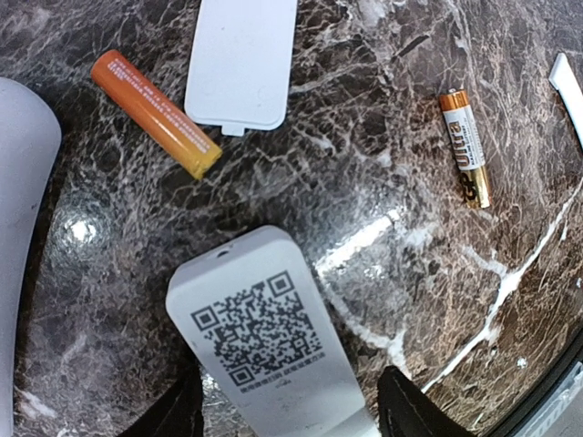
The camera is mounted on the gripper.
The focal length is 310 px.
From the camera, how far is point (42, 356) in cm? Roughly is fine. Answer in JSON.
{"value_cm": 8}
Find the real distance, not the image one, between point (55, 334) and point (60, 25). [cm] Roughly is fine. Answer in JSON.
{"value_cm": 10}
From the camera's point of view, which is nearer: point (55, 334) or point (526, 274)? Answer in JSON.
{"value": "point (55, 334)"}
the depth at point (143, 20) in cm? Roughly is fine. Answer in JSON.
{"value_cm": 7}
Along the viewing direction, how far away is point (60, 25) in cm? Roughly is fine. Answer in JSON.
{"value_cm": 7}
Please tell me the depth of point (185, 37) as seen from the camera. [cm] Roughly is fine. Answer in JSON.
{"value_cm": 8}
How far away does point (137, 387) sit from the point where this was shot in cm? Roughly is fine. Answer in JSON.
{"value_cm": 9}
